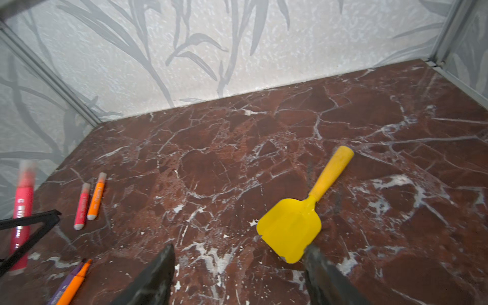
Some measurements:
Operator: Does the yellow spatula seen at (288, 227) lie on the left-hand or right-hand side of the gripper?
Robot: Right, I think.
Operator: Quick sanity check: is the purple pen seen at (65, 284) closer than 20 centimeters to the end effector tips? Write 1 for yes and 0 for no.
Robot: 0
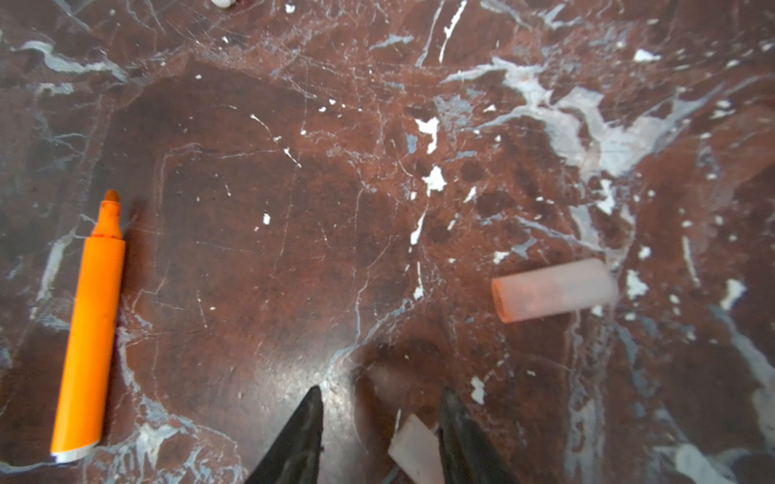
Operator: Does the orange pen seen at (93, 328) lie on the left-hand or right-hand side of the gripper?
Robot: Left, I think.
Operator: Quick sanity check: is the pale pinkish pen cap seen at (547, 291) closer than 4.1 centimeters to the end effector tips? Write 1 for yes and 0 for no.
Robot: 0
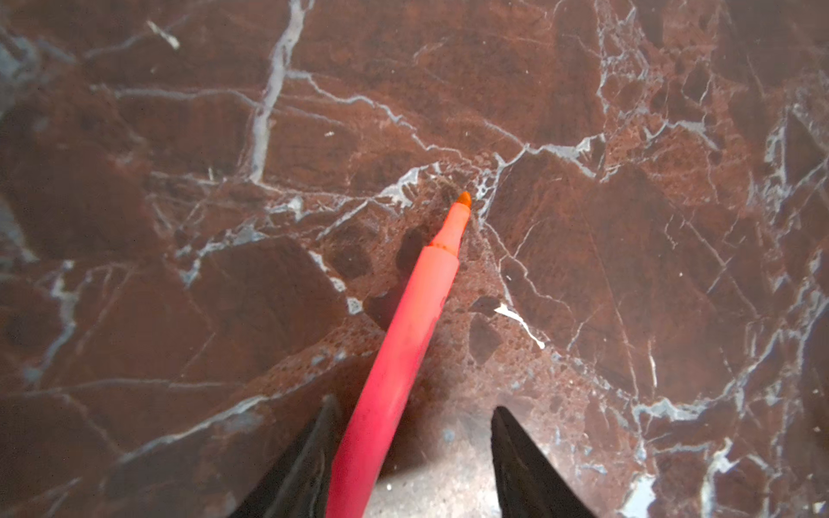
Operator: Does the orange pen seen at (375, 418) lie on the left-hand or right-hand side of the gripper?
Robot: Left, I think.
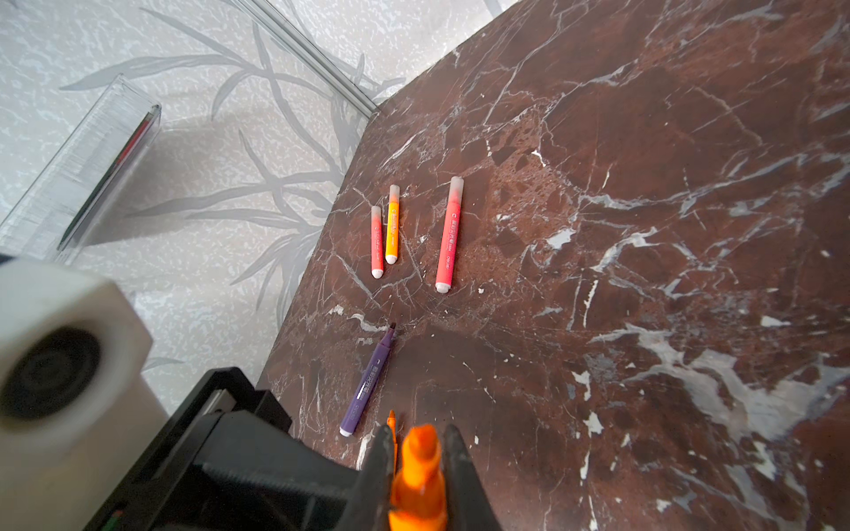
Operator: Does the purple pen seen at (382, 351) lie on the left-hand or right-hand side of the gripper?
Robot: Left, I think.
